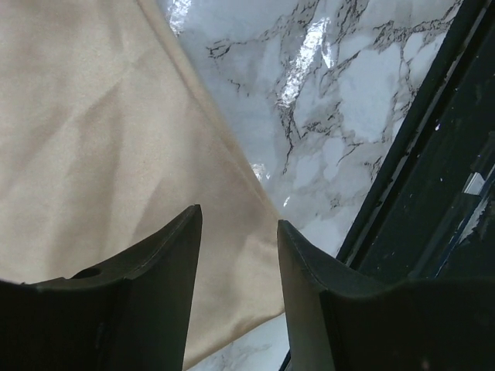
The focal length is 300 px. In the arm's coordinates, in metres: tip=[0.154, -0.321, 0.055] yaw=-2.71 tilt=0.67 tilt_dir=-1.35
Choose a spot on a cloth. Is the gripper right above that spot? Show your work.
Cloth: pixel (116, 138)
Where the gripper would land: (229, 205)
Gap right in the image ≈ -0.062 m
Gap up in the image ≈ 0.042 m
Image right, in the arm's axes = (cos(yaw), sin(yaw)) = (cos(-2.71), sin(-2.71)) = (-0.908, -0.418)
Image up, in the arm's axes = (-sin(yaw), cos(yaw)) = (0.418, -0.908)
Move = gap right × image right + gap up × image up = -0.062 × (-0.908, -0.418) + 0.042 × (0.418, -0.908) = (0.074, -0.012) m
Target = tip + move = (0.154, -0.321) + (0.074, -0.012) = (0.228, -0.333) m
Length of the move = √(0.074² + (-0.012)²) = 0.075 m
Lined up (within 0.02 m)? 0.075 ≥ 0.02, so no
